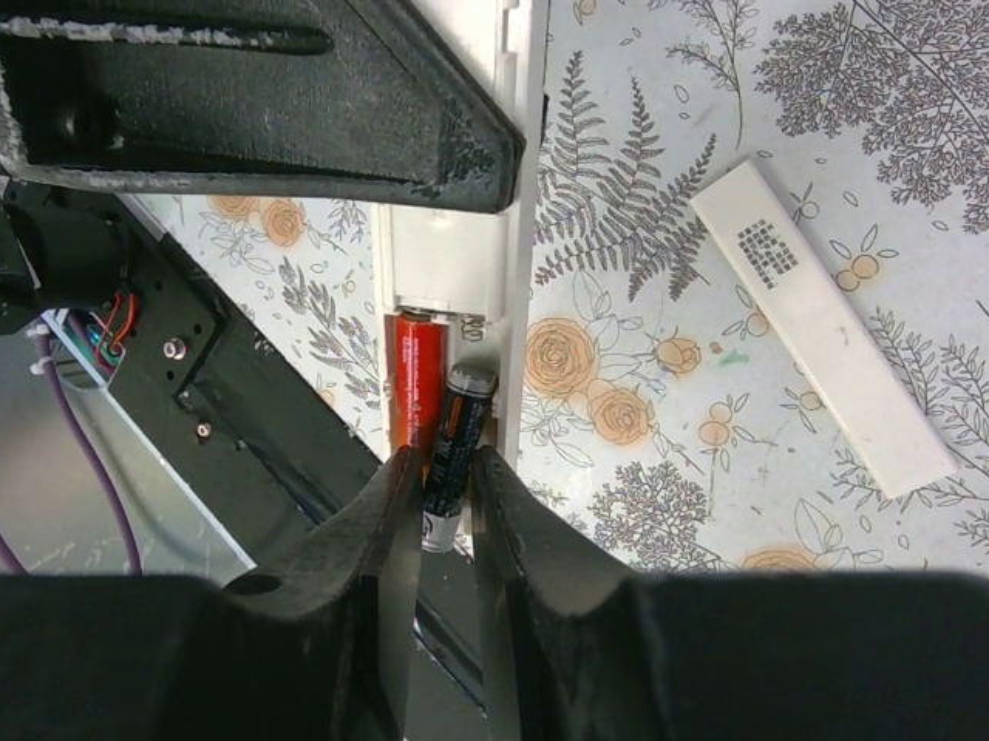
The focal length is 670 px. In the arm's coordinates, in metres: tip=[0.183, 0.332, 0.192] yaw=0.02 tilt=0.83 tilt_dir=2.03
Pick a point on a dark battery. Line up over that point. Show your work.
Dark battery: at (461, 422)
Going straight down, the gripper lands at: (446, 460)
Gap right in the image ≈ 0.007 m
Gap up in the image ≈ 0.011 m
Image right, in the arm's axes = (cos(yaw), sin(yaw)) = (cos(0.02), sin(0.02)) = (1.000, 0.020)
Image up, in the arm's axes = (-sin(yaw), cos(yaw)) = (-0.020, 1.000)
Move = gap right · image right + gap up · image up = 0.007 · (1.000, 0.020) + 0.011 · (-0.020, 1.000) = (0.007, 0.011) m
Goal = tip + move = (0.183, 0.332) + (0.007, 0.011) = (0.190, 0.343) m
Length of the move = √(0.007² + 0.011²) = 0.013 m
Lined up before the move (within 0.02 m)? 0.013 < 0.02, so yes
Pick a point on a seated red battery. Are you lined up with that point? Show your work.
Seated red battery: at (414, 378)
Going straight down, the gripper lands at: (446, 460)
Gap right in the image ≈ -0.003 m
Gap up in the image ≈ 0.019 m
Image right, in the arm's axes = (cos(yaw), sin(yaw)) = (cos(0.02), sin(0.02)) = (1.000, 0.020)
Image up, in the arm's axes = (-sin(yaw), cos(yaw)) = (-0.020, 1.000)
Move = gap right · image right + gap up · image up = -0.003 · (1.000, 0.020) + 0.019 · (-0.020, 1.000) = (-0.003, 0.019) m
Goal = tip + move = (0.183, 0.332) + (-0.003, 0.019) = (0.180, 0.351) m
Length of the move = √((-0.003)² + 0.019²) = 0.019 m
Lined up (within 0.02 m)? 0.019 < 0.02, so yes
